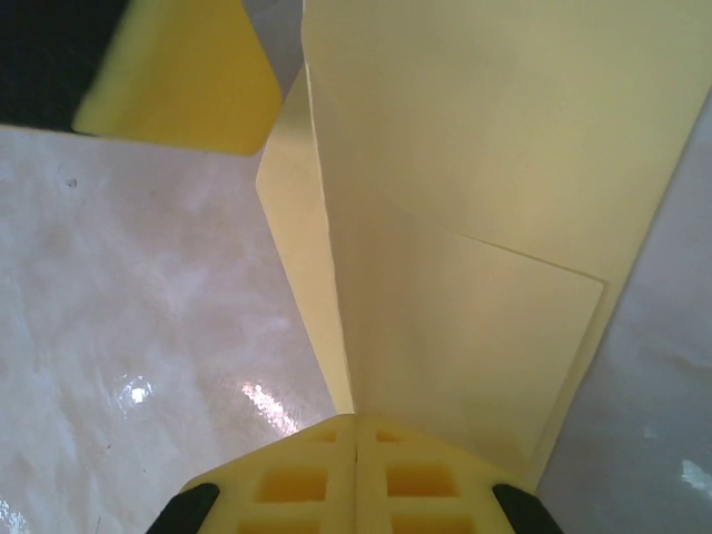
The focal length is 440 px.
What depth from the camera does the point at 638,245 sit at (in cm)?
8.9

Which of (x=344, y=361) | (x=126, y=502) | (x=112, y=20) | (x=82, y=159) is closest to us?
(x=112, y=20)

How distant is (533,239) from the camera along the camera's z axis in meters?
0.10

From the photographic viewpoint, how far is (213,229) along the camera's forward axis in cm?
12.9

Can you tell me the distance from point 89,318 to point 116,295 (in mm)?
14

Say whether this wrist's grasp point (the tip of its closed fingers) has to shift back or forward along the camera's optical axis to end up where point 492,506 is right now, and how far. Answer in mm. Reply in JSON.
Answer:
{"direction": "back", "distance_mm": 35}

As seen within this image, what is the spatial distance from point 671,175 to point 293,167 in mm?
89

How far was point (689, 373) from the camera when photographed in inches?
3.30

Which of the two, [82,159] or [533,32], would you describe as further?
[82,159]

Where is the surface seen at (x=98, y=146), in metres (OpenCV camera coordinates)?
(-0.091, -0.044, 0.153)

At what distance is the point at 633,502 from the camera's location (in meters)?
0.08

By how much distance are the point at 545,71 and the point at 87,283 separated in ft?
0.49

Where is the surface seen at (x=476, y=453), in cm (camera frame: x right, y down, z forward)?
(2.6, 4.0, 9.5)

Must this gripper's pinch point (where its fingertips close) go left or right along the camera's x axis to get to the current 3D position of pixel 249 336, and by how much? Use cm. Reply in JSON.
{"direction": "left", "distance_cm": 3.0}

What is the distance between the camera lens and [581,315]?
0.09m

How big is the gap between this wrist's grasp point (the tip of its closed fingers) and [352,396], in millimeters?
15

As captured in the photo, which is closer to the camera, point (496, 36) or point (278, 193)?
point (496, 36)

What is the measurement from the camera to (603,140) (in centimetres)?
9.2

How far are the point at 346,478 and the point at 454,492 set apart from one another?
0.053 feet

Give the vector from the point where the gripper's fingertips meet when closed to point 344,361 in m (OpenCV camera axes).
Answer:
(-0.004, -0.013, 0.016)

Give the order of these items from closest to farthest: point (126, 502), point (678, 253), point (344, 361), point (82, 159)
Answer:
point (678, 253), point (344, 361), point (126, 502), point (82, 159)

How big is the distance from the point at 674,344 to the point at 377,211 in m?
0.07

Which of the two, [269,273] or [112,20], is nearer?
[112,20]

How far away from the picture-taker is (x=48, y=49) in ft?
0.17

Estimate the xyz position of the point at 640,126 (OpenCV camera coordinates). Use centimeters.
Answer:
(5.9, -3.0, 9.0)

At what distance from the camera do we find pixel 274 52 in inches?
5.09

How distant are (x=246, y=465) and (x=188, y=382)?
2.54 inches
